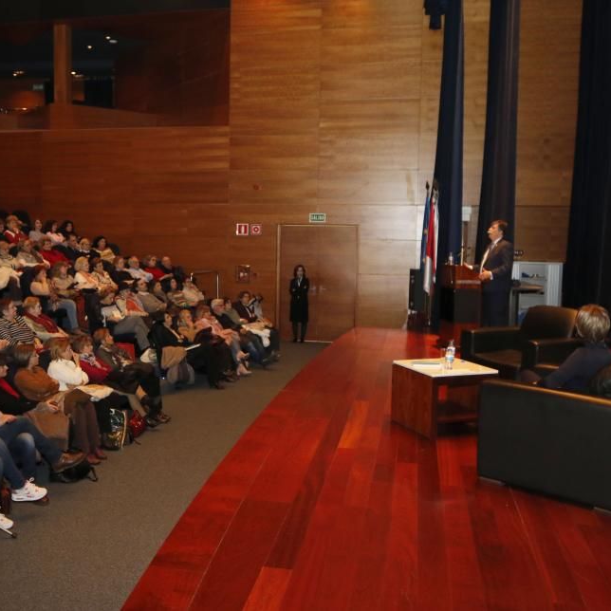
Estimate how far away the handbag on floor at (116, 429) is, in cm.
530.9
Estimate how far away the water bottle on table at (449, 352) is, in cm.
458.2
